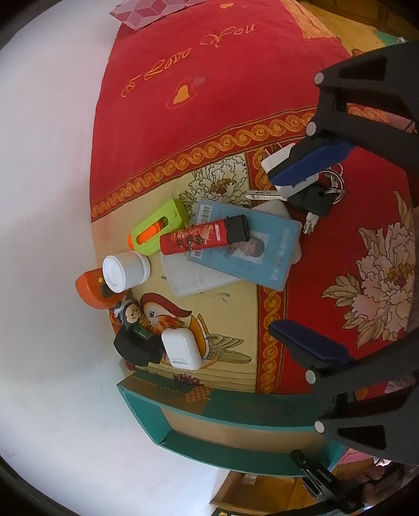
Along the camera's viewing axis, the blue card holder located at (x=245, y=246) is 15 cm out.
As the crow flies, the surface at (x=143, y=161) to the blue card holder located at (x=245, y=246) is 16 cm.
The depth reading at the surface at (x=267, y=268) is 15 cm.
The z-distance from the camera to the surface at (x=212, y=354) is 21 cm.
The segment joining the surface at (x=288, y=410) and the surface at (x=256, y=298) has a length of 14 cm.
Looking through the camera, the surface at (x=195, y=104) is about 17 cm away.
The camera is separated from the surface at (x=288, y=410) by 15 cm.
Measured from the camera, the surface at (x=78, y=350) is 21 cm away.
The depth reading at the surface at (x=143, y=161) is 21 cm.
